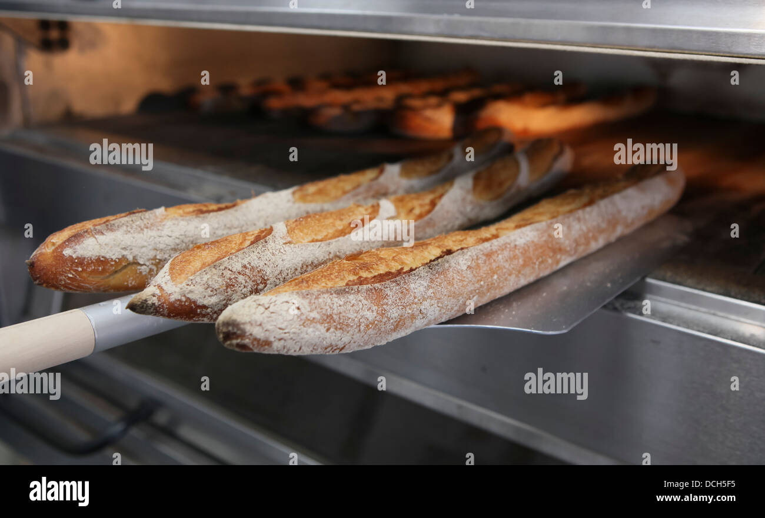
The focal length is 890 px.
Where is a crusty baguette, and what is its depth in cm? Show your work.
Pixel: (195, 224)
Edge pixels: (30, 274), (509, 144)
Apparent size = √((509 - 30)² + (274 - 144)²) = 496 px
Actual size ≈ 42.0 cm
Depth = focal length · actual size / apparent size = 890 · 42.0 / 496 = 75.4 cm
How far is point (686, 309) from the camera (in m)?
0.785
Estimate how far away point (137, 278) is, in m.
0.739
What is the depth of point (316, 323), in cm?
64.2
